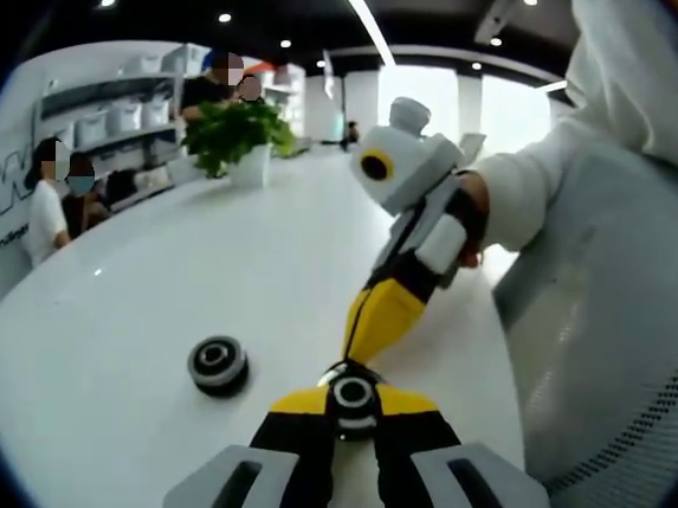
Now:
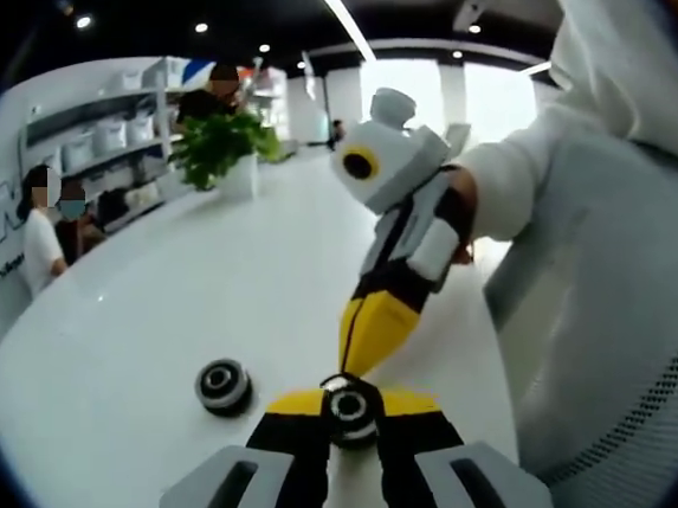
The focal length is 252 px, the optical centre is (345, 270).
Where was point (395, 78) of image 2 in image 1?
[413, 85]
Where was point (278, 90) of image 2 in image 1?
[296, 87]
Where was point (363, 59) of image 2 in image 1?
[383, 63]
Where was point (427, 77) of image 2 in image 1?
[445, 86]
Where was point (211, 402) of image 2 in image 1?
[204, 379]
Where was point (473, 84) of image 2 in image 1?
[490, 96]
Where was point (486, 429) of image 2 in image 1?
[485, 430]
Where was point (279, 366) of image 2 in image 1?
[280, 349]
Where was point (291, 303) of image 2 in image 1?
[297, 289]
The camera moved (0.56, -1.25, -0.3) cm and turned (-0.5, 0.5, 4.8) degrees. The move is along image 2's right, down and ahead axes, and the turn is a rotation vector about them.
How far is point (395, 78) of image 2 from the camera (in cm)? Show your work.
In image 1: (413, 85)
Lens distortion: too large to triangulate
Depth by eye ≈ 387.3 cm
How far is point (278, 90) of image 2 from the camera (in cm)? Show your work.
In image 1: (296, 87)
Lens distortion: too large to triangulate
Depth by eye ≈ 357.5 cm
